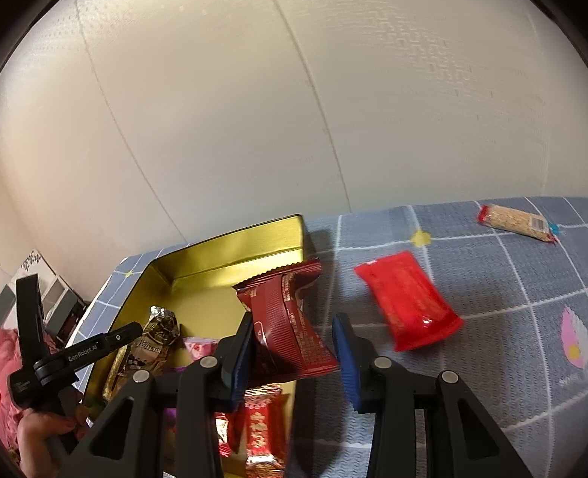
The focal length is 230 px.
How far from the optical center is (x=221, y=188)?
391 mm

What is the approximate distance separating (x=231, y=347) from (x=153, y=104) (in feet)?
1.400

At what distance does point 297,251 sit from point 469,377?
0.758 ft

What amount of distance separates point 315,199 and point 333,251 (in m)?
0.129

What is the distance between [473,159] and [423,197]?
0.108m

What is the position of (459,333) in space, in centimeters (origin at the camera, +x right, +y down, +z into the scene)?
(12.9, 7.1, 13.4)

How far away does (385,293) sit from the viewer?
18.1 cm

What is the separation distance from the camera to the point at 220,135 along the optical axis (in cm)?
32.9

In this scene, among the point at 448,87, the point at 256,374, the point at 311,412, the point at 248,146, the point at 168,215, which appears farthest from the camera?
the point at 168,215

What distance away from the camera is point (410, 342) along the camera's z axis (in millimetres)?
139

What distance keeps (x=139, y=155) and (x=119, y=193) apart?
0.156 metres

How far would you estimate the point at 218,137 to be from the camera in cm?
33.2

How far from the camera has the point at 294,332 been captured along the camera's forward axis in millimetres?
91

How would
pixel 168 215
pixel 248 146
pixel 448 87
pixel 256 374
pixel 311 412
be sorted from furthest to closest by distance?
pixel 168 215
pixel 248 146
pixel 448 87
pixel 311 412
pixel 256 374

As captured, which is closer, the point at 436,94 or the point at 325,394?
the point at 325,394

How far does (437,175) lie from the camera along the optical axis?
289mm

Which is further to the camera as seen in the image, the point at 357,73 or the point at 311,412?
the point at 357,73

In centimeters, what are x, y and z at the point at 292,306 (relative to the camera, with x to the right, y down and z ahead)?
(-0.1, 2.9, 9.6)

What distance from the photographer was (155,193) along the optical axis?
16.82 inches

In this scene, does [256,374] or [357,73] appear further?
[357,73]

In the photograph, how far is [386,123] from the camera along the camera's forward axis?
0.881 ft

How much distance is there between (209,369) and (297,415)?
11.1cm

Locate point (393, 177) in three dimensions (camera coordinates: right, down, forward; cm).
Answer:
(14.8, -9.4, 31.3)
